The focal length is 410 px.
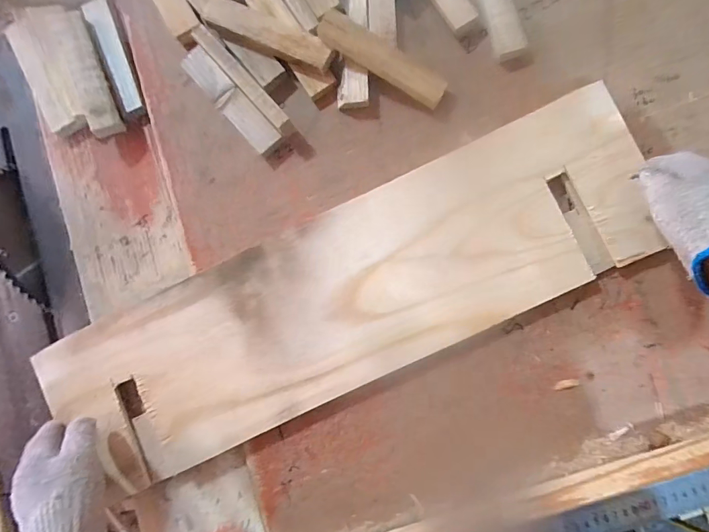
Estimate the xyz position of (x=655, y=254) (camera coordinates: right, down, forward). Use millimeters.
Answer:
(329, -13, 428)

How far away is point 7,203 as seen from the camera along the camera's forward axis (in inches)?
21.45

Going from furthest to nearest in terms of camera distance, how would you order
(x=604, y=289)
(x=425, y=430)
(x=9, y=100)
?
(x=9, y=100), (x=425, y=430), (x=604, y=289)

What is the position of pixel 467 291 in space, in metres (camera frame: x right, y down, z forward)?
(0.130, 0.030, 0.464)

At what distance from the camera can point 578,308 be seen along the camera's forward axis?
439 mm

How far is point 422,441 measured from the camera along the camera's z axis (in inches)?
19.00

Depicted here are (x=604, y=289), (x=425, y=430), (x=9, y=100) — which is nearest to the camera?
(x=604, y=289)

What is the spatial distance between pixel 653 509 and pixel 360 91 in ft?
1.751

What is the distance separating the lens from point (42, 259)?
1.851 ft

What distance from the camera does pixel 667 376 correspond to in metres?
0.431

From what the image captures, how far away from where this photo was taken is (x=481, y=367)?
470 millimetres

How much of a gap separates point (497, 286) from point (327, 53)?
1.096 ft

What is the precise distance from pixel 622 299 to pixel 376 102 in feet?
1.192

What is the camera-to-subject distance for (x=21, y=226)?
0.553 meters

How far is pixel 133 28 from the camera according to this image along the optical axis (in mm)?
549

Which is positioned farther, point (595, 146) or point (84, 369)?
point (84, 369)

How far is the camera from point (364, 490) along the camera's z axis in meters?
0.478

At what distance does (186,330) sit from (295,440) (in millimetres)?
179

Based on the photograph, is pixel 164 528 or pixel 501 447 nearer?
pixel 501 447

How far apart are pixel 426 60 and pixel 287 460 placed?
1.646ft

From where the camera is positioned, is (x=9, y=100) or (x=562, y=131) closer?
(x=562, y=131)

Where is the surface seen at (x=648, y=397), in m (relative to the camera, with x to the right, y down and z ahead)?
(0.322, 0.145, 0.429)

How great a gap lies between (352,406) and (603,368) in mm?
285
